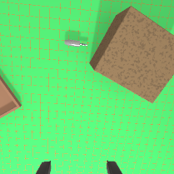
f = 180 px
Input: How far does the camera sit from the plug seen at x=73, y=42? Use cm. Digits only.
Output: 33.1
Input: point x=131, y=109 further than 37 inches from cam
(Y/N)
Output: N.
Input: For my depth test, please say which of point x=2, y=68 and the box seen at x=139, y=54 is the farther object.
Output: point x=2, y=68
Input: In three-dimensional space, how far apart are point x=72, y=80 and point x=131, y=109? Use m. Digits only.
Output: 0.141
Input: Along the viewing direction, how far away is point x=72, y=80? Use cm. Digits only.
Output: 35.7
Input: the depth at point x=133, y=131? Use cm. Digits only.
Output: 39.4
